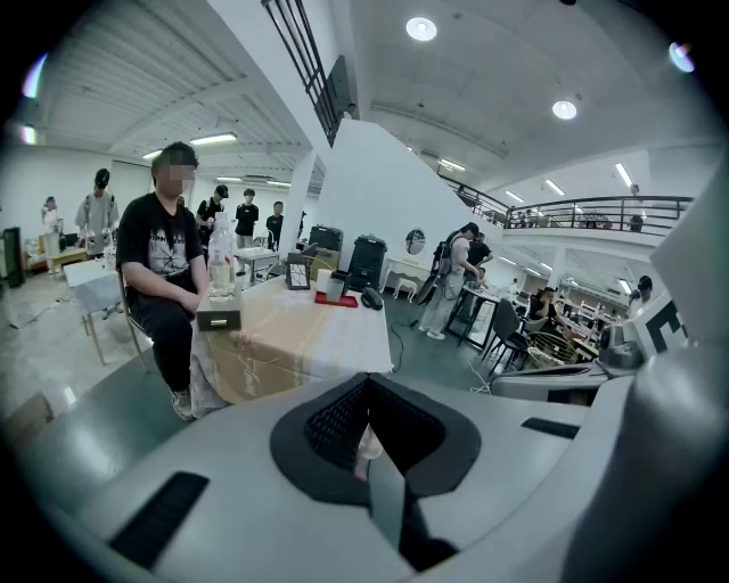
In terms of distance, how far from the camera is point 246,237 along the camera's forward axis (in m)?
3.07

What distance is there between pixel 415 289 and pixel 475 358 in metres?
1.87

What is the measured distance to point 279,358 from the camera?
0.40 m

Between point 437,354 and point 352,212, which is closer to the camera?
point 437,354

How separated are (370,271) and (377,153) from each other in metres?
2.52

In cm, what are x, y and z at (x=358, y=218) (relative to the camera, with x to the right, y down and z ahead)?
(-16.0, -147.2, 333.8)

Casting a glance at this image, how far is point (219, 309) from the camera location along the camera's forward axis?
0.37 meters

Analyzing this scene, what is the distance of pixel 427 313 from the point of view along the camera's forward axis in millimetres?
2232

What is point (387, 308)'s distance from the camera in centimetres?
282.7

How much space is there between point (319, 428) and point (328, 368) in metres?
0.38

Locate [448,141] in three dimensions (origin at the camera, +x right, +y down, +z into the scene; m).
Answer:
(2.154, -3.910, 3.420)

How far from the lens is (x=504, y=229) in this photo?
4.49 metres

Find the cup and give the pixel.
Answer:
[326,280]

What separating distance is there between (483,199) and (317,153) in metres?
4.89

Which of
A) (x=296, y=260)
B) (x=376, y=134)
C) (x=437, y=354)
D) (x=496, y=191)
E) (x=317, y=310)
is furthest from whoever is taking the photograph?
(x=496, y=191)

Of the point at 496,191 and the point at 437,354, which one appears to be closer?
the point at 437,354

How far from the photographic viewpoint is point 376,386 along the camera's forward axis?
0.09 m

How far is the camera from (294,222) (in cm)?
259.5
